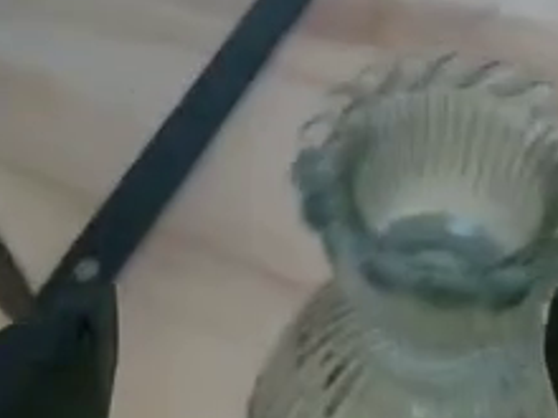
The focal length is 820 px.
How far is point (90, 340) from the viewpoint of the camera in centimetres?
9.2

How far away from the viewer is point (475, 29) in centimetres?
24.4

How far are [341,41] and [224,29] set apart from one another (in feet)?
0.12

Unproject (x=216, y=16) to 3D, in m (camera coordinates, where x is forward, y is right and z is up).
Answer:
(0.255, -0.020, 0.060)

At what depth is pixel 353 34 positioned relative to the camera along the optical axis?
0.25m

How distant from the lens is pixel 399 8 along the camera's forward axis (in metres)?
0.25

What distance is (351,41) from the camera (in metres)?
0.24

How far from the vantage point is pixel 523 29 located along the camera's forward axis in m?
0.24

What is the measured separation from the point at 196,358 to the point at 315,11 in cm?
12.0

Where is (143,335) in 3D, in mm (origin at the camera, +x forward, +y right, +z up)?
(189, -31, -29)

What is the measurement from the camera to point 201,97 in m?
0.23

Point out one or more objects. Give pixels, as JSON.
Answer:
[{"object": "green glass candle holder", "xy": [432, 348]}]

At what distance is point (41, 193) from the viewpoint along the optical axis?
21.7 cm
